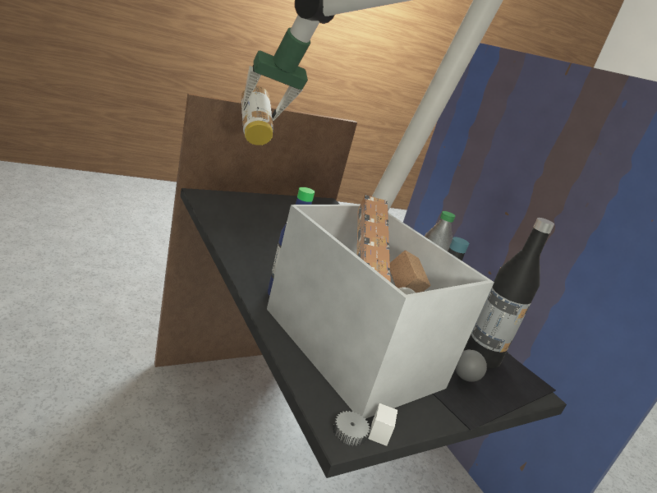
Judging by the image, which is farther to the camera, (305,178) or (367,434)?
(305,178)

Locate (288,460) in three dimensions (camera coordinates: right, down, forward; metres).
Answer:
(-0.119, 0.639, 1.431)

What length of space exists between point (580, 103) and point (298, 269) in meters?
0.91

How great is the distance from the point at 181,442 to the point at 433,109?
114.8cm

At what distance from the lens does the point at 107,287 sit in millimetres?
1971

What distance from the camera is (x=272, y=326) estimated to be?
0.88 m

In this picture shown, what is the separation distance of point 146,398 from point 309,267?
39.07 inches

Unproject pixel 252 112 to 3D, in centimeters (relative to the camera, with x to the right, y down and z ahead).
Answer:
(-17.6, -31.1, 111.0)

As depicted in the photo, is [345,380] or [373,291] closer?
[373,291]

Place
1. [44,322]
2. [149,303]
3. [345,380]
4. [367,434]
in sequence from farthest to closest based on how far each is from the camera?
[149,303] > [44,322] > [345,380] > [367,434]

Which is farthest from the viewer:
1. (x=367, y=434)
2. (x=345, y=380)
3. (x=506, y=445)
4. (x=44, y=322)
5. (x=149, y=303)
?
(x=149, y=303)

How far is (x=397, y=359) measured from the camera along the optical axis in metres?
0.70

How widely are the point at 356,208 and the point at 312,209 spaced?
0.10 m

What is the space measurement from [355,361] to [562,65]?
1.04 metres

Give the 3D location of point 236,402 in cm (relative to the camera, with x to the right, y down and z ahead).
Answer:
(-30.4, 51.6, 158.7)

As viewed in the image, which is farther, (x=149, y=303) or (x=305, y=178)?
(x=149, y=303)

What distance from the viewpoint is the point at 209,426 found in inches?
57.97

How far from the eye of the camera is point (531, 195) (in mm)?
1362

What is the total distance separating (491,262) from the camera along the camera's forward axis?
148.4 cm

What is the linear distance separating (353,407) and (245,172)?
896 mm

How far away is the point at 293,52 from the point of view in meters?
1.00

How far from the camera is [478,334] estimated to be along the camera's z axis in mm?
929

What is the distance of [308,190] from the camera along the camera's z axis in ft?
2.96
